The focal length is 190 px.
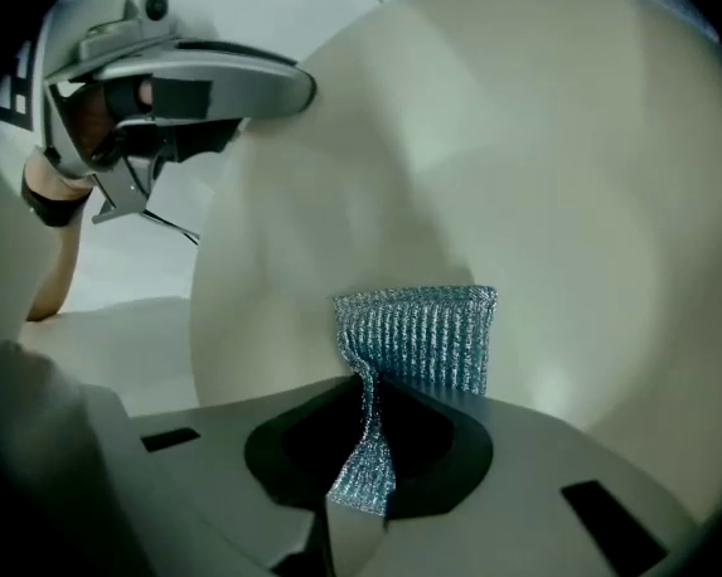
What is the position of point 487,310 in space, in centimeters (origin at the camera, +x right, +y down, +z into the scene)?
(6.8, 1.2, 9.0)

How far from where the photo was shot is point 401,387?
0.084 m

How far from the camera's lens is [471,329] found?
91 millimetres

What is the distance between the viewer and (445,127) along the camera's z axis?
9.1cm

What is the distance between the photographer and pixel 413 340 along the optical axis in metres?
0.100

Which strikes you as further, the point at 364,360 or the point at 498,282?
the point at 364,360

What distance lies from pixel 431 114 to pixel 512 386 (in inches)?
6.65

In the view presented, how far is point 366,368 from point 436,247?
0.077 meters

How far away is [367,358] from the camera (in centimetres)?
10.7

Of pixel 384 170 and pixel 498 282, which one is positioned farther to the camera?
pixel 384 170

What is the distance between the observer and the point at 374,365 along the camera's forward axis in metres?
0.106

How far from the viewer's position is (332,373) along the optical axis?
122 millimetres

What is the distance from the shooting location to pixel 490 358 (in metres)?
0.078

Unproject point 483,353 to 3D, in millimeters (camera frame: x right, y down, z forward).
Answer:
(66, 36, 89)
